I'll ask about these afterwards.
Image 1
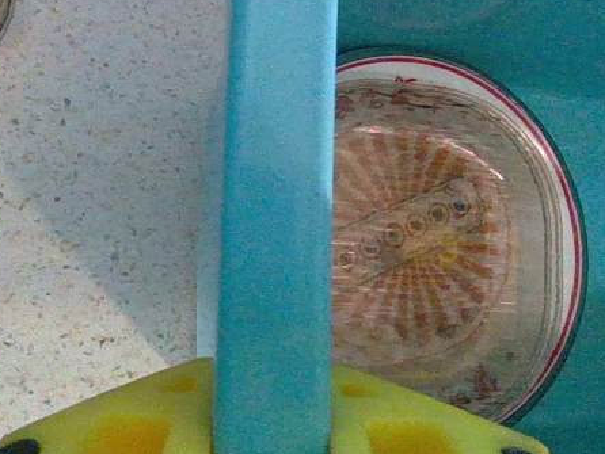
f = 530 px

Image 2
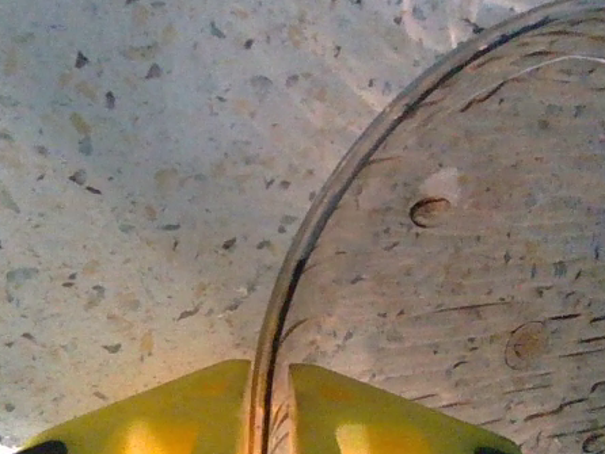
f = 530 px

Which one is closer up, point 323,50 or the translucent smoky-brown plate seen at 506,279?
point 323,50
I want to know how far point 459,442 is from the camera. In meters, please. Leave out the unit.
0.066
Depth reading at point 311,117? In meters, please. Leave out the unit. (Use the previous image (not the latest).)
0.067
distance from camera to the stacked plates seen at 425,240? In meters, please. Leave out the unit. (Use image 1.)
0.247
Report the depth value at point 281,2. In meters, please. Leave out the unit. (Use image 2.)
0.080
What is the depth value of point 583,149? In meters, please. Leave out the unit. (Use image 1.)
0.320
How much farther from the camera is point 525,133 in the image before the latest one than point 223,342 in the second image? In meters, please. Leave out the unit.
0.161
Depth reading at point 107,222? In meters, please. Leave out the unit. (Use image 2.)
0.080
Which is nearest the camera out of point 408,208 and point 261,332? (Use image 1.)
point 261,332
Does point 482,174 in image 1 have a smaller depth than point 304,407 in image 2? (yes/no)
No
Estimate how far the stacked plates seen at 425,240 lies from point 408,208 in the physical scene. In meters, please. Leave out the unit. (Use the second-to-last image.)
0.017
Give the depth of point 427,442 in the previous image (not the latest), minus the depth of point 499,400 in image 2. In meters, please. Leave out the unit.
-0.056
